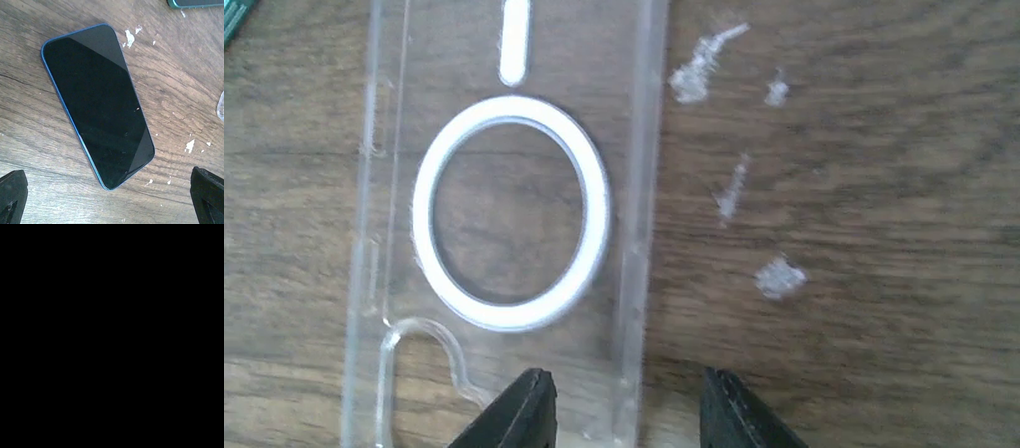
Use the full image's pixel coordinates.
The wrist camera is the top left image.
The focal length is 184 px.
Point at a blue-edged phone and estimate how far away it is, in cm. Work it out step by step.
Pixel: (96, 102)
Opposite edges: (72, 32), (135, 172)
Apparent size = sqrt((135 - 72)^2 + (172 - 32)^2) = 154 px
Actual size: about 14.6 cm
Distance from the camera = focal length * actual size / apparent size = 184 * 14.6 / 154 = 17.4 cm
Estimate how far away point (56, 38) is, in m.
0.142
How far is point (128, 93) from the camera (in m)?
0.179
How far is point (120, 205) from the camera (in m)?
0.200
